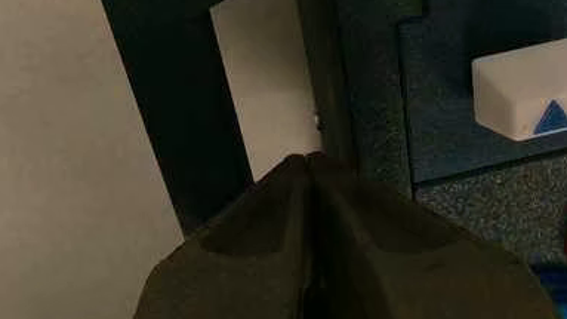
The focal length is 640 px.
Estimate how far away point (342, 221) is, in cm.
10.3
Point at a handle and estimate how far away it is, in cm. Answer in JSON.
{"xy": [193, 3], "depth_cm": 10.6}
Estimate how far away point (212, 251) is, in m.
0.089
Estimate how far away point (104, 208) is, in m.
0.231
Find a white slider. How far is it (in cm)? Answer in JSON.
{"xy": [532, 89], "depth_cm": 10.6}
